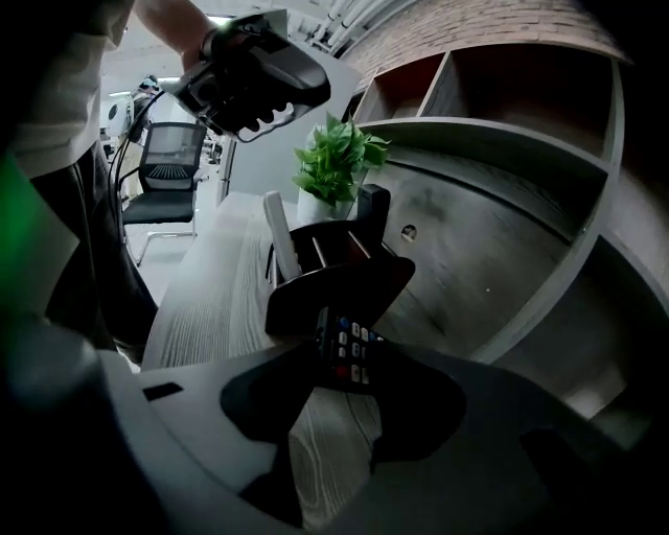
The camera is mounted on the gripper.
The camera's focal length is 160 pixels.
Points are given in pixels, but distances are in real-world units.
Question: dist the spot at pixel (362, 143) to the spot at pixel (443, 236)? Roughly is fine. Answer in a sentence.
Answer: The vector from the spot at pixel (362, 143) to the spot at pixel (443, 236) has a length of 264 mm.

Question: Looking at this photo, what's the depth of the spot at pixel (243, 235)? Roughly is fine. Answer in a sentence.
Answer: The camera is separated from the spot at pixel (243, 235) by 300 mm.

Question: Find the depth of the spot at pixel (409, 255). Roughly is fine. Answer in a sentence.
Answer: The camera is separated from the spot at pixel (409, 255) by 386 mm.

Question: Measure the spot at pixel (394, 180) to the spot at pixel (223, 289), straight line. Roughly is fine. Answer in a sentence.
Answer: The estimated distance from the spot at pixel (223, 289) to the spot at pixel (394, 180) is 511 mm.

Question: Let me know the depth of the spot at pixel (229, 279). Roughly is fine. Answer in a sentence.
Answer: Seen from the camera, the spot at pixel (229, 279) lies at a depth of 202 mm.

